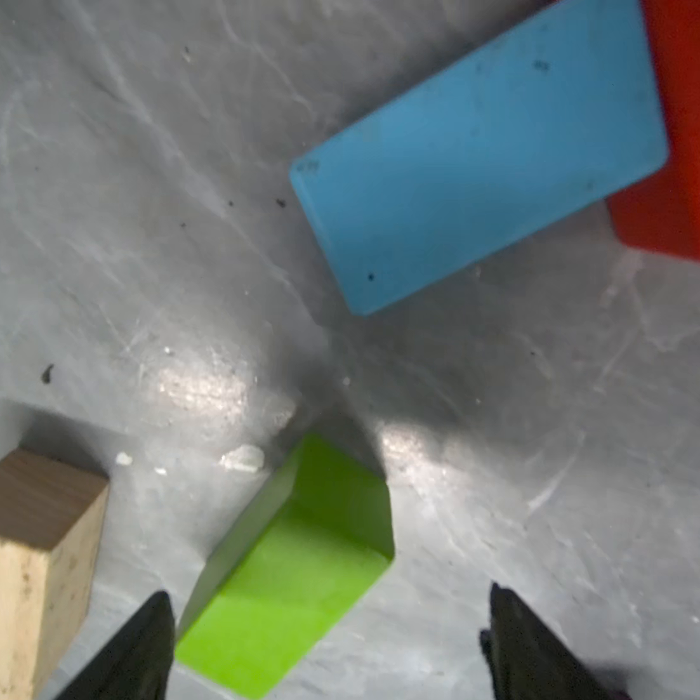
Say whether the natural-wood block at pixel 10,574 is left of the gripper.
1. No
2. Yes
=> 2. Yes
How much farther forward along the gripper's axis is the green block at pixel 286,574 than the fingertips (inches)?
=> 0.3 in
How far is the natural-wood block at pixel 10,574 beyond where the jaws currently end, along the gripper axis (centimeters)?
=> 1.2 cm
